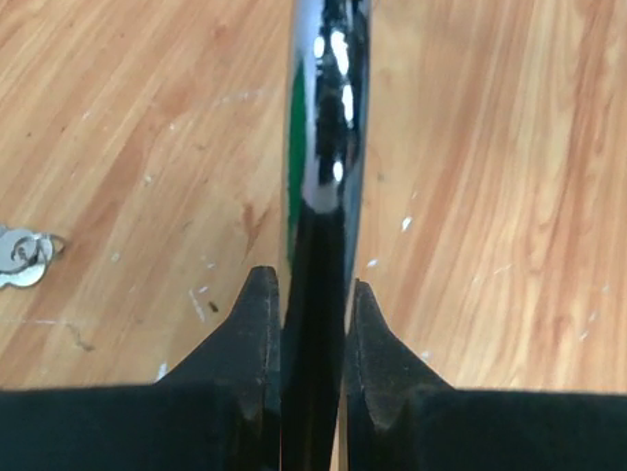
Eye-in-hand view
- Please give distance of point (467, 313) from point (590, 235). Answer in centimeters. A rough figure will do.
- 8 cm.
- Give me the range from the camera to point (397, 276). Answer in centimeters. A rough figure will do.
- 26 cm.
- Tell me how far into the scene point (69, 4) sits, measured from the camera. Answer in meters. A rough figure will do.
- 0.30 m.
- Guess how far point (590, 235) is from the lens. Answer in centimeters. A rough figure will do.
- 28 cm.
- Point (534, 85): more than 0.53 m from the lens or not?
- No.
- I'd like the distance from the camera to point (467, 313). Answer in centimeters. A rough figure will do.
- 26 cm.
